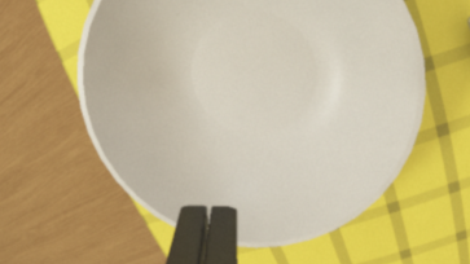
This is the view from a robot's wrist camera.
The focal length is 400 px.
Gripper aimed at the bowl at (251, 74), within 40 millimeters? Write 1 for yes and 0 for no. 1
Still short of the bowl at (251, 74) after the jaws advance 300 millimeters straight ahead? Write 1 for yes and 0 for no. 0
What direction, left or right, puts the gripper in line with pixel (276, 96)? right
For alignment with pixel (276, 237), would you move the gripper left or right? right
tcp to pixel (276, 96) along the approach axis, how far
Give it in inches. 4.6
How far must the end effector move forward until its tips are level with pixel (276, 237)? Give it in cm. 6.8
